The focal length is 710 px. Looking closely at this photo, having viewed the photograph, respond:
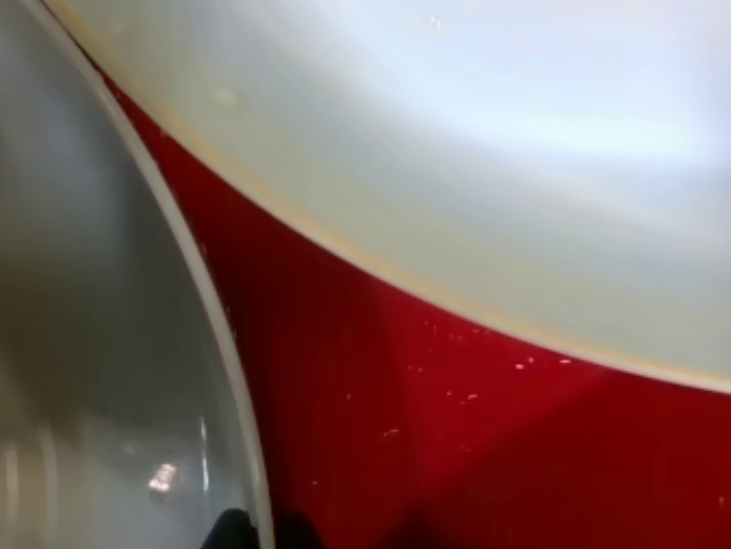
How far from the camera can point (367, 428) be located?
9.4 cm

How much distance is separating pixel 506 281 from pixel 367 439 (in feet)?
0.10

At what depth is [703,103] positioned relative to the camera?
78 millimetres

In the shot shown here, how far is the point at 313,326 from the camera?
0.300 ft

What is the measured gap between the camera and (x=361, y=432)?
9.4 centimetres

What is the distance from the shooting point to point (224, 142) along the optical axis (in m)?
0.08

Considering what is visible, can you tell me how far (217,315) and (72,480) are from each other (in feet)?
0.12

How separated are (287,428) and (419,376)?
0.063ft

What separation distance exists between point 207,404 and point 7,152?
42 millimetres

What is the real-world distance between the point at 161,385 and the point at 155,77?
0.04m

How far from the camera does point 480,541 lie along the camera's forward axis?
0.10m

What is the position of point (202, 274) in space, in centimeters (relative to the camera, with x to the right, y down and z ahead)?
(-2.1, 0.0, 8.8)

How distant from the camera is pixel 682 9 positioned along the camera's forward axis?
0.08 meters

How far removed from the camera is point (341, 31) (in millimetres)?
79

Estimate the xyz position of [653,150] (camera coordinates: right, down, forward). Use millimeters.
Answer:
(30, -13, 80)

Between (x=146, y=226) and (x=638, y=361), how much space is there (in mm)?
59

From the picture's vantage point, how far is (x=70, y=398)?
0.10 metres

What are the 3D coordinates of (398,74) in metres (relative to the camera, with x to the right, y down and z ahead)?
(0.003, -0.022, 0.080)
